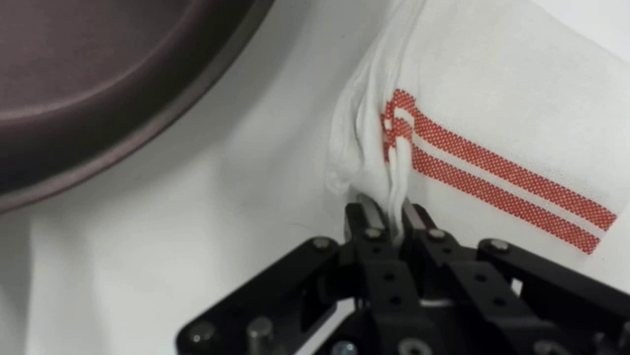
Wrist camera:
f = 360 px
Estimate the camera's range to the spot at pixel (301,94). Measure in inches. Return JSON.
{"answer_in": 7.4}

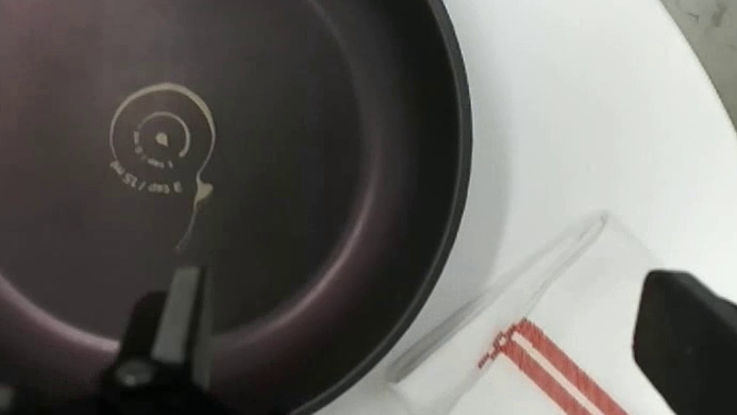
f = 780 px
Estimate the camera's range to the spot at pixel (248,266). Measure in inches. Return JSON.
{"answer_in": 17.2}

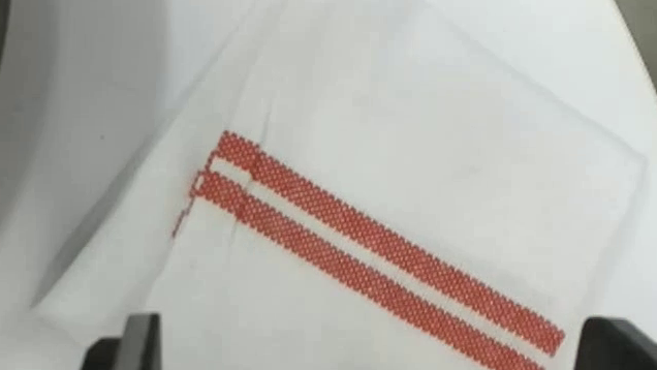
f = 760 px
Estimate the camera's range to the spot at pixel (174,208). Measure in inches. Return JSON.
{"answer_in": 9.9}

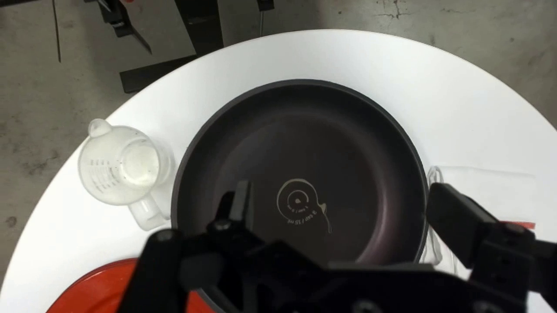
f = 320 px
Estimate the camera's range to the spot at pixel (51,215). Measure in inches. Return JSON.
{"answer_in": 16.3}

